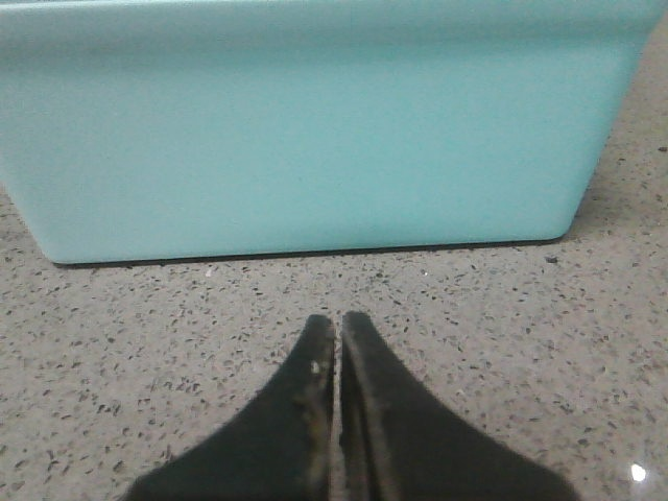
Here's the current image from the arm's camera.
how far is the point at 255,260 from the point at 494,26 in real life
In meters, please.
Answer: My estimate is 0.125 m.
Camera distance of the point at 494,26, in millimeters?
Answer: It's 155 mm away.
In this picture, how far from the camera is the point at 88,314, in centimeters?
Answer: 19.1 cm.
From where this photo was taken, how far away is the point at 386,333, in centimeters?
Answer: It's roughly 18.3 cm from the lens.
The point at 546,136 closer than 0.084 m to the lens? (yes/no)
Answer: no
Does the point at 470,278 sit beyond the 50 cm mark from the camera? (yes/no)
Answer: no
